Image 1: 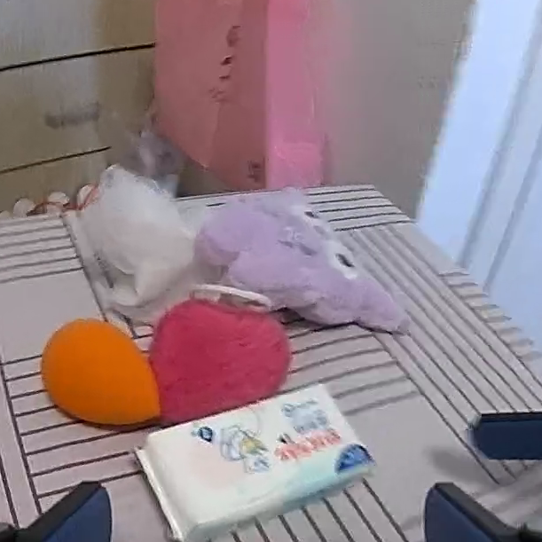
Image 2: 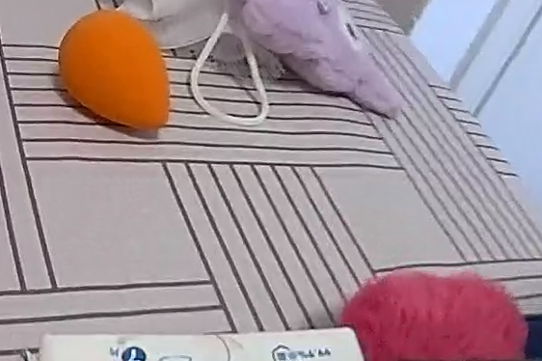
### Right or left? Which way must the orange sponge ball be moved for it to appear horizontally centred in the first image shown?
right

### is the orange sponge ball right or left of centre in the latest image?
left

